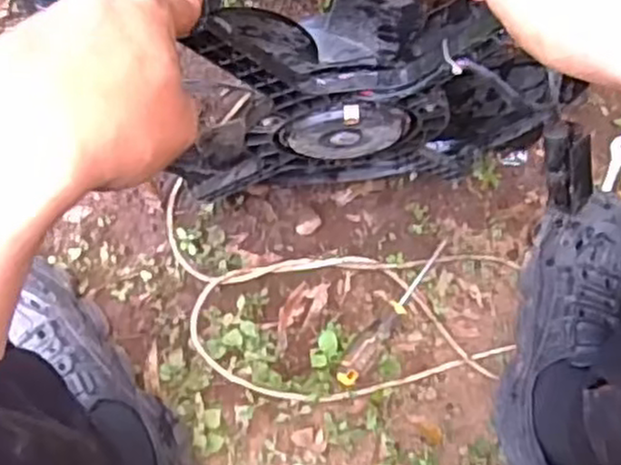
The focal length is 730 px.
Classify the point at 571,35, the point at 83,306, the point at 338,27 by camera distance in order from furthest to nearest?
the point at 83,306, the point at 338,27, the point at 571,35

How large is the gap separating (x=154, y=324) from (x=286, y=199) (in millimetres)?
187

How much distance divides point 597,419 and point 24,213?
47.6 cm

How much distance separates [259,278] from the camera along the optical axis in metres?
0.767

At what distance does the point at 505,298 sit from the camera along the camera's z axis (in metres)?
0.785

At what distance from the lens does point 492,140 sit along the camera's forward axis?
2.231 feet

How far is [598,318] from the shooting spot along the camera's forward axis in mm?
703

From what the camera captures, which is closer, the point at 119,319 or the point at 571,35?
the point at 571,35

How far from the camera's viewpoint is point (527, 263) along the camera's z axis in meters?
0.776

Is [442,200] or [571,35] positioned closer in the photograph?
[571,35]

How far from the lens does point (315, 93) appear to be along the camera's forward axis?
0.479m

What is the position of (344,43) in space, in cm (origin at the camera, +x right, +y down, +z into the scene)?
(2.3, -13.0, 49.0)

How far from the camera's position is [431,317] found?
2.526 feet

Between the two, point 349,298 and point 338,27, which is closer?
point 338,27

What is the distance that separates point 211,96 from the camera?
2.535 ft

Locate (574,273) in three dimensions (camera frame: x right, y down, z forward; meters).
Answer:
(0.259, 0.039, 0.715)

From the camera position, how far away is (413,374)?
773 millimetres

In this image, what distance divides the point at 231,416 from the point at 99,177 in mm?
537

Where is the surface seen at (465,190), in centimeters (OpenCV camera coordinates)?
(16.7, -4.6, 77.9)

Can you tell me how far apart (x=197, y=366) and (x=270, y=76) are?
1.302ft

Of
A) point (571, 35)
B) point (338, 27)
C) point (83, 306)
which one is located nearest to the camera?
point (571, 35)

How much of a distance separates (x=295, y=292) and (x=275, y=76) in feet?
1.161

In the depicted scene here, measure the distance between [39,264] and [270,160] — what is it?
0.276 meters
